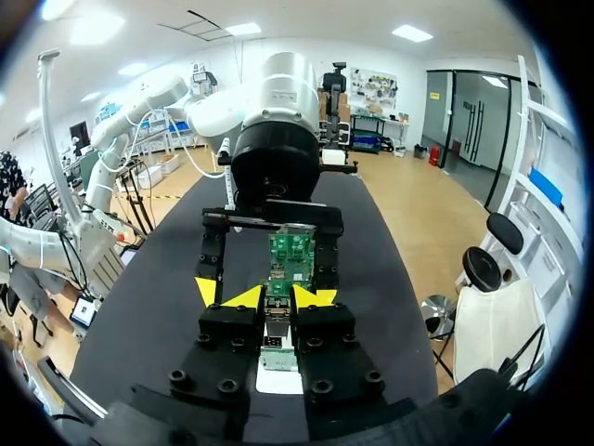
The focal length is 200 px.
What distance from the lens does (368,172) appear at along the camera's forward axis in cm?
268.3

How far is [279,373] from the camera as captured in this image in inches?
8.39

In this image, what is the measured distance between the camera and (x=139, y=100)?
0.419m

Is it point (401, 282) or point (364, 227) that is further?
point (364, 227)

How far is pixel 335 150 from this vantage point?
7.443 ft

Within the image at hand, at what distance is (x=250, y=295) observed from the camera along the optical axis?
10.2cm

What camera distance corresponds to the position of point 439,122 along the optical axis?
283.9 centimetres

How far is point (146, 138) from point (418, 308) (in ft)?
11.919

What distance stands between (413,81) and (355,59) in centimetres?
141.5

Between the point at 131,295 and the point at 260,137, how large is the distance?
439 millimetres

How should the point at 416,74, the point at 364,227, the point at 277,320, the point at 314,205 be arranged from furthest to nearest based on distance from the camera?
the point at 416,74
the point at 364,227
the point at 314,205
the point at 277,320

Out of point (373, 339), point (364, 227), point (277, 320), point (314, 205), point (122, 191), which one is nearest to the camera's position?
point (277, 320)

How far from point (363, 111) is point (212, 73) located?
321.0 cm

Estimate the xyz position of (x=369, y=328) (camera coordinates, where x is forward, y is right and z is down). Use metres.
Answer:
(0.272, 0.144, 0.190)

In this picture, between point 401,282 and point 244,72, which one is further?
point 244,72

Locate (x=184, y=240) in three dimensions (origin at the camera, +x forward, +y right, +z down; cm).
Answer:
(47.0, -26.7, 6.2)

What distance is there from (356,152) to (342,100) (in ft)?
3.428

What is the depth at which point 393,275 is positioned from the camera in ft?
1.186

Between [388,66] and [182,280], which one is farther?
[388,66]

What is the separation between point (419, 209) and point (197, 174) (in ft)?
10.218

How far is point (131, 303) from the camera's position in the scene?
293 mm

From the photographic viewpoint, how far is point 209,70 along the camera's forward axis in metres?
2.965

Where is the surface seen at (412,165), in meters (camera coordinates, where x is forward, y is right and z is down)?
(3.016, 2.386, -0.956)
